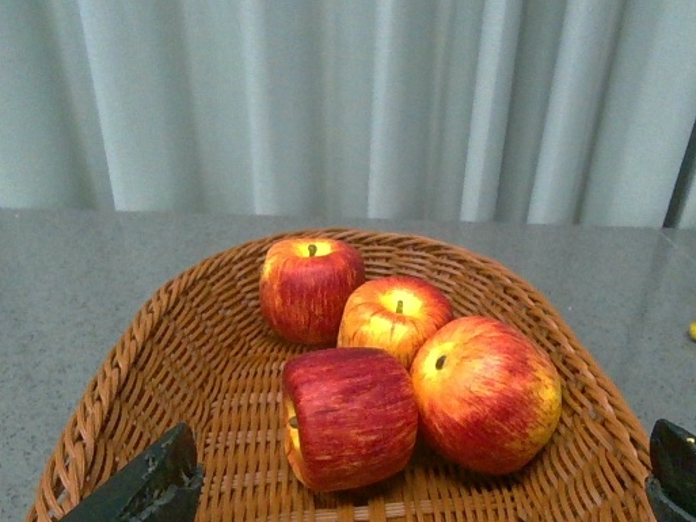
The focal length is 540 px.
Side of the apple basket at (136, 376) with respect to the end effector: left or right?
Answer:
From what I can see, left.
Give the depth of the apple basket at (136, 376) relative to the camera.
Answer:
The depth is 27 cm.
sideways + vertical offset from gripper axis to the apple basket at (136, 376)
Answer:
It's 12 cm left and 9 cm down.
